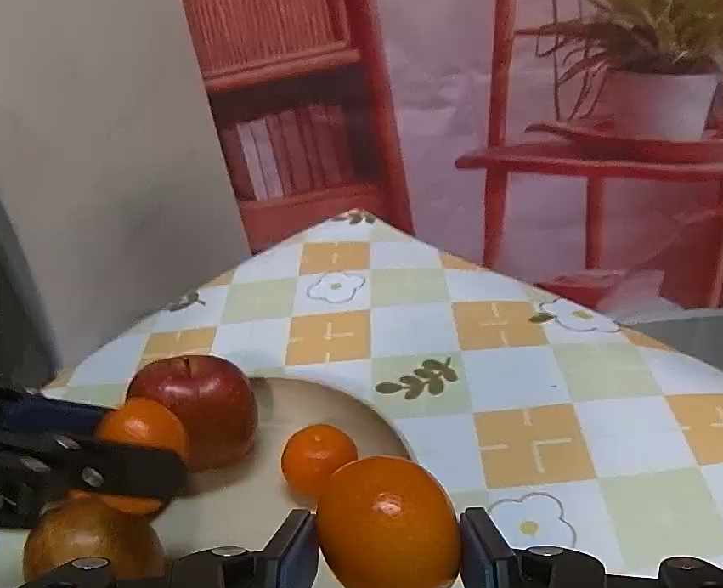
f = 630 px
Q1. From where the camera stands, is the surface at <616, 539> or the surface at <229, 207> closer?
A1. the surface at <616, 539>

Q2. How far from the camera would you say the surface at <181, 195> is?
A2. 1.110 metres

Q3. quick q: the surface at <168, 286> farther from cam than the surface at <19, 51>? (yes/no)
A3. yes

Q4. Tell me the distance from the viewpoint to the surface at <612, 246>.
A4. 0.779 metres

